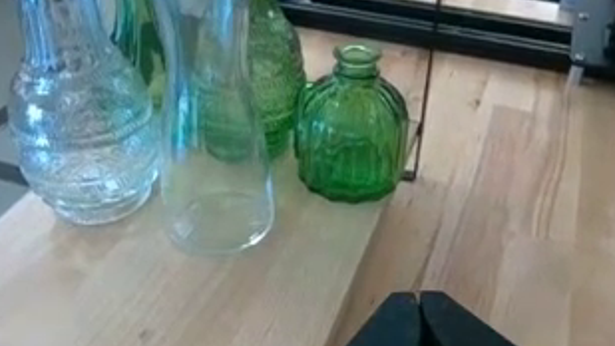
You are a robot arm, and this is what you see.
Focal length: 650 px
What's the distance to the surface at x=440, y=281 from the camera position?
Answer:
388 millimeters
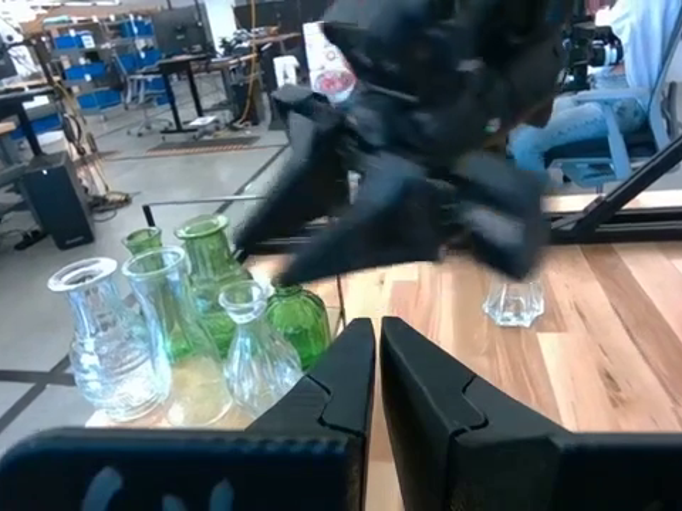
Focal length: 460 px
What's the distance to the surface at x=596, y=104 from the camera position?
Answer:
1955 millimeters
